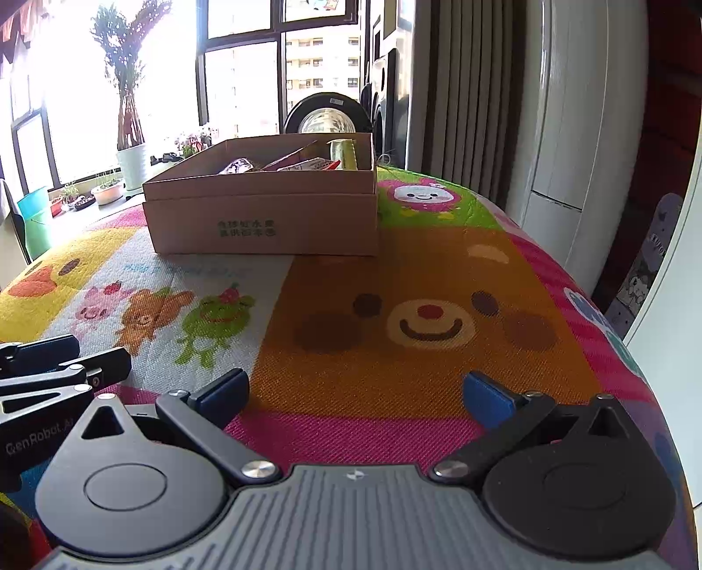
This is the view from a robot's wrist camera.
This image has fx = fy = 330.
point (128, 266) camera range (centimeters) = 24.5
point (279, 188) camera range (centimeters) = 22.6
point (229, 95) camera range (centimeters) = 214.7
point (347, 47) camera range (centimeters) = 200.4
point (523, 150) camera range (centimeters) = 70.8
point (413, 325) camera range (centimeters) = 19.3
